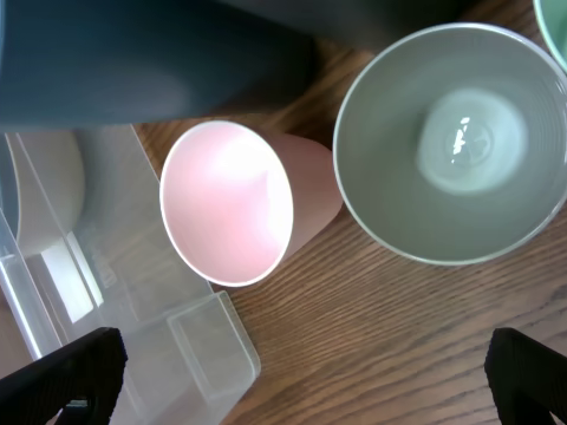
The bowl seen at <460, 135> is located 14.7 cm from the end effector's fingertips.
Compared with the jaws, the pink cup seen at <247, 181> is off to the left.
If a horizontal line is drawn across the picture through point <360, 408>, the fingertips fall above it.
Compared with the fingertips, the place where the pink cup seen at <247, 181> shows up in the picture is higher.
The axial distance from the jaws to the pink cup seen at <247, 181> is 13.6 cm.
